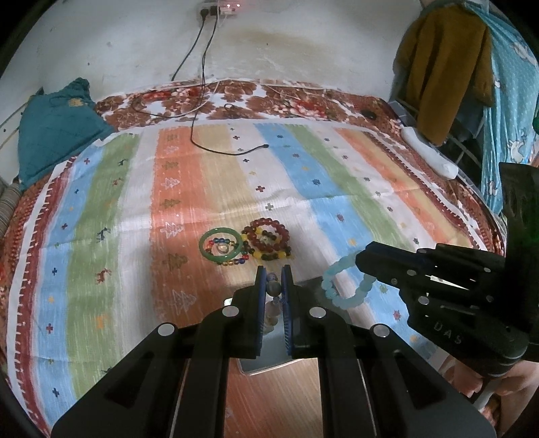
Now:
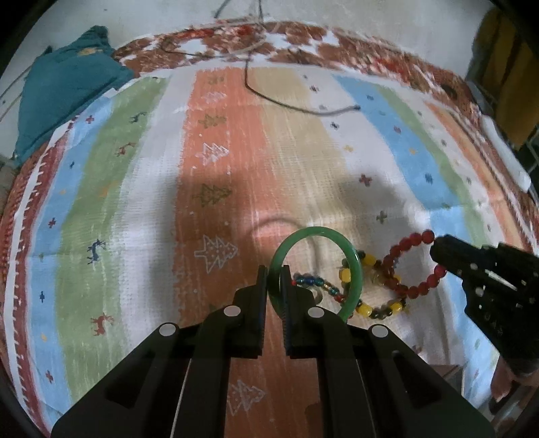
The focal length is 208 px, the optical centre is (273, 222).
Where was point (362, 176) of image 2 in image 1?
[258, 187]
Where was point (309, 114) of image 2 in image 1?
[230, 155]
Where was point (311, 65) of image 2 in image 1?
[240, 118]
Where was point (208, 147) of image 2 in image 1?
[167, 180]
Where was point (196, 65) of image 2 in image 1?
[159, 125]
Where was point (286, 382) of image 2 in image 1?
[209, 293]
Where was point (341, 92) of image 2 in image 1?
[256, 136]
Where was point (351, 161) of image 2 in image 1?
[252, 180]
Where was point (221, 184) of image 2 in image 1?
[175, 198]
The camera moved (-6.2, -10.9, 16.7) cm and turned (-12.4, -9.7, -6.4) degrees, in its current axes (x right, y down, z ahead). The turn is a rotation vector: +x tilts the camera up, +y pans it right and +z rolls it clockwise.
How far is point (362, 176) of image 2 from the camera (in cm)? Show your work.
Same point in image 1: (258, 187)
Lens distortion: too large to triangulate
Estimated depth ≈ 25.5 cm
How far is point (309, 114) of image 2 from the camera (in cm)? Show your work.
Same point in image 1: (230, 155)
Lens distortion: too large to triangulate
Estimated depth ≈ 30.6 cm
